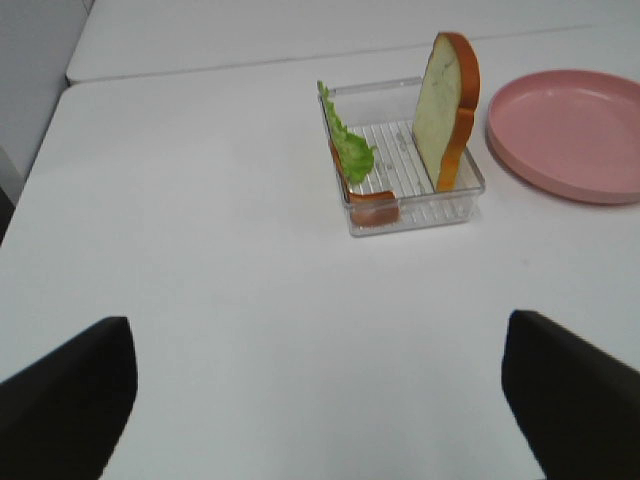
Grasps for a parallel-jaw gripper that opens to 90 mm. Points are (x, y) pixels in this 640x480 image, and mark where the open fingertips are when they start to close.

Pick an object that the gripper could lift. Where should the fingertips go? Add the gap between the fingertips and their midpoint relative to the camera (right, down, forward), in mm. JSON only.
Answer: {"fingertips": [[417, 90], [484, 67]], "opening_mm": 78, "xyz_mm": [127, -133, 472]}

